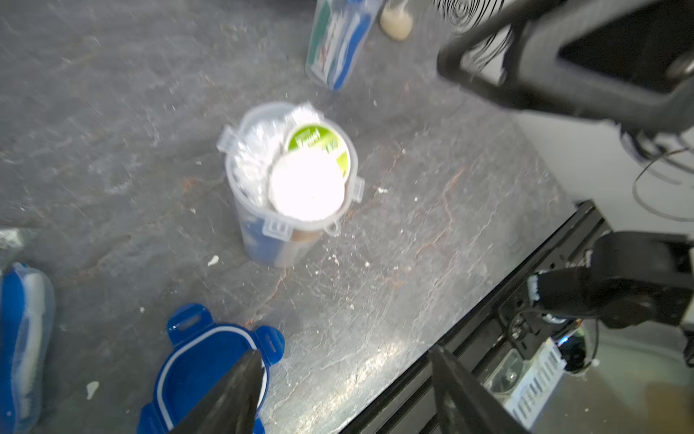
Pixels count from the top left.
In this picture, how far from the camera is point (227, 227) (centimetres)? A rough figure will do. 25 cm
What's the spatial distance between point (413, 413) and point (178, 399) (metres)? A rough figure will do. 0.22 m
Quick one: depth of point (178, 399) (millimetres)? 193 mm
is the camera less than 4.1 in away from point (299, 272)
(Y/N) N
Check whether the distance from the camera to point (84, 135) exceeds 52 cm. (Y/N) N
